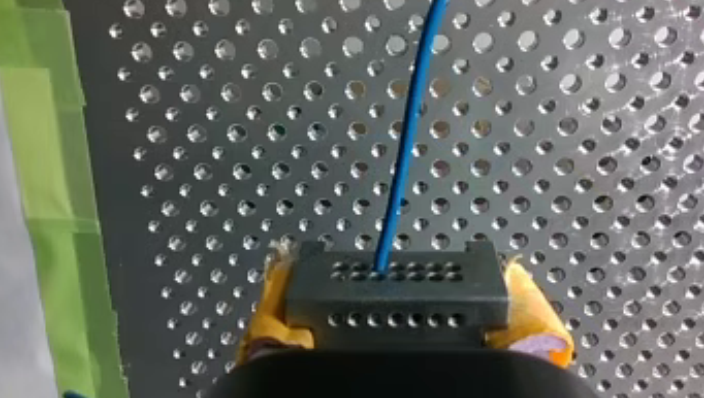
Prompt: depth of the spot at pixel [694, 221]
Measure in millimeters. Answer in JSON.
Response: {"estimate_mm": 302}

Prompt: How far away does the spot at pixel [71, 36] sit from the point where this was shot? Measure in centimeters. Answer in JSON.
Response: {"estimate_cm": 30.1}

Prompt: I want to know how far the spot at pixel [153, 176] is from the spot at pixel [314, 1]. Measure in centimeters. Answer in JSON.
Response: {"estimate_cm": 12.2}

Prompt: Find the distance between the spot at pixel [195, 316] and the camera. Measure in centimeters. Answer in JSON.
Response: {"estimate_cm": 35.4}

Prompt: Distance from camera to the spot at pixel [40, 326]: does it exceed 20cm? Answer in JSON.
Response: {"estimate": true}

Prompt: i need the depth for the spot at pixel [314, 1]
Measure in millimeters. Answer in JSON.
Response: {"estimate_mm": 283}

